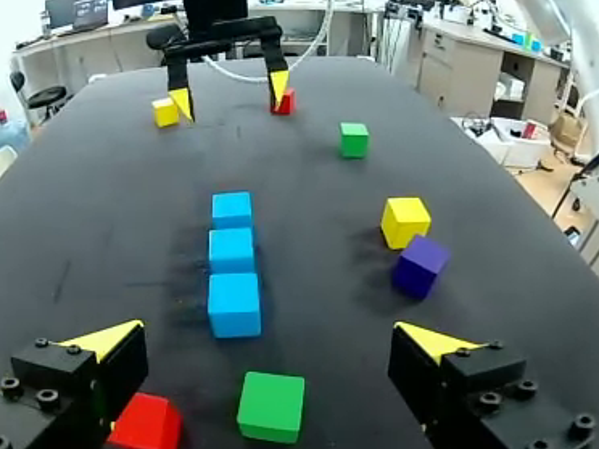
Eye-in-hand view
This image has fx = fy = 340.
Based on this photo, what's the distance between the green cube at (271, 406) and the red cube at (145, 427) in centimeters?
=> 6.3 cm
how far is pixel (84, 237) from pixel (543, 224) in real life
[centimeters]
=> 47.2 cm
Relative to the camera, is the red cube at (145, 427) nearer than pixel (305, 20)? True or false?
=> true
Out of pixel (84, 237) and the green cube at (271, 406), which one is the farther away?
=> pixel (84, 237)
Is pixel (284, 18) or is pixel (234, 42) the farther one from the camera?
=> pixel (284, 18)
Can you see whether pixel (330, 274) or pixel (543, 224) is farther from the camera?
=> pixel (543, 224)
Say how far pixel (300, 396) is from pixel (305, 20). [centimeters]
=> 300.8 cm
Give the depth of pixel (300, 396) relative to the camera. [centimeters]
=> 15.4 cm
